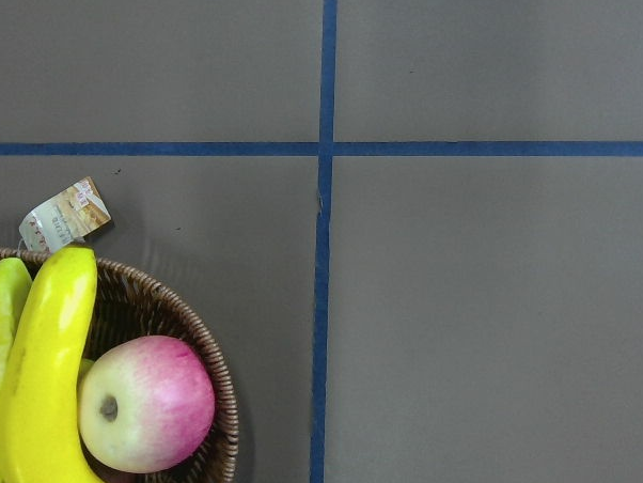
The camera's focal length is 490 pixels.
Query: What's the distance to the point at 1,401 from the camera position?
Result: Approximately 27.8 cm
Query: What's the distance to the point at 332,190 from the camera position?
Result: Approximately 35.4 cm
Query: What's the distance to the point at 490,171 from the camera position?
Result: Approximately 33.9 cm
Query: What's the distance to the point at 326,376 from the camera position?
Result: Approximately 35.5 cm
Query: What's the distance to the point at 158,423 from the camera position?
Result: Approximately 28.2 cm
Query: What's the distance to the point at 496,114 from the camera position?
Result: Approximately 33.8 cm
